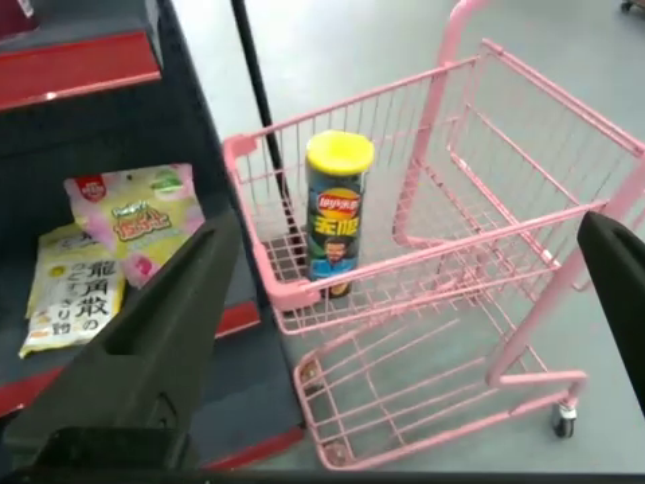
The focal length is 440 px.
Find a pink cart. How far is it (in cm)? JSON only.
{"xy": [504, 159], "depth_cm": 188.2}
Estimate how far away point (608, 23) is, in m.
2.69
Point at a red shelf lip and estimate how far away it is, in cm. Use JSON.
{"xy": [3, 81], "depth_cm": 37.2}
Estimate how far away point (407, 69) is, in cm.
221.6
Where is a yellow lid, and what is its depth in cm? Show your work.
Pixel: (340, 152)
Opposite edges: (307, 153), (372, 153)
Apparent span = 372 − 307 = 65 px
True span ≈ 6.7 cm
Distance = focal length × true span / apparent span = 440 × 6.7 / 65 = 45.4 cm
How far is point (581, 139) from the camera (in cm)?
195.7
